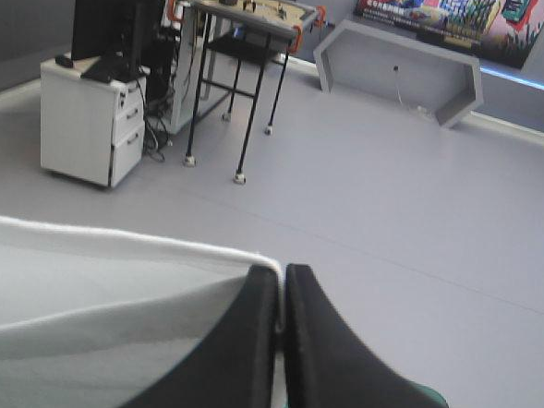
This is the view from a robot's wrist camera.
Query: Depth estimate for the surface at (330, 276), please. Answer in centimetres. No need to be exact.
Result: 209 centimetres.
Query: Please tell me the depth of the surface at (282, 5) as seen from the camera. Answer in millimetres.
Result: 2860 millimetres.
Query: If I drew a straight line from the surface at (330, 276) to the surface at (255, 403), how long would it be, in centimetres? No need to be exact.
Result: 206 centimetres.
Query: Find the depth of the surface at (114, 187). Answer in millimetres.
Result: 2262 millimetres.
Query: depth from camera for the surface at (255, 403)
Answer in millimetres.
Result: 64 millimetres.
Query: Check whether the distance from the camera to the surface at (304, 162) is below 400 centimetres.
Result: Yes.
